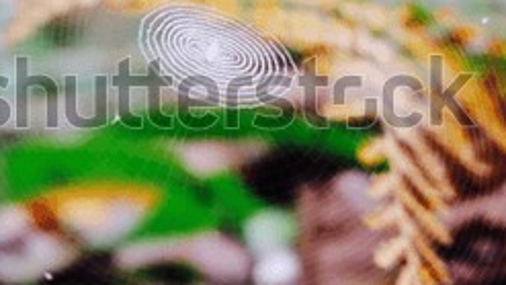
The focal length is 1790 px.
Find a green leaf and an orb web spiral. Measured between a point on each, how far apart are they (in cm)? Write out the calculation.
Green leaf: pixel (248, 130), depth ≈ 38.5 cm
Orb web spiral: pixel (216, 56), depth ≈ 38.4 cm
Offset in the image plane ≈ 1.7 cm
Depth offset = 38.5 - 38.4 = 0.1 cm
Total distance = sqrt(offset in the image plane^2 + depth offset^2) = sqrt(1.7^2 + 0.1^2) = 1.7 cm
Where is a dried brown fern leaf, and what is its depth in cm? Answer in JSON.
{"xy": [345, 50], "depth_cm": 38.7}
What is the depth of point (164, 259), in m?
0.38
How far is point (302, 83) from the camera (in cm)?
38.6
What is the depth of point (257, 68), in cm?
38.5
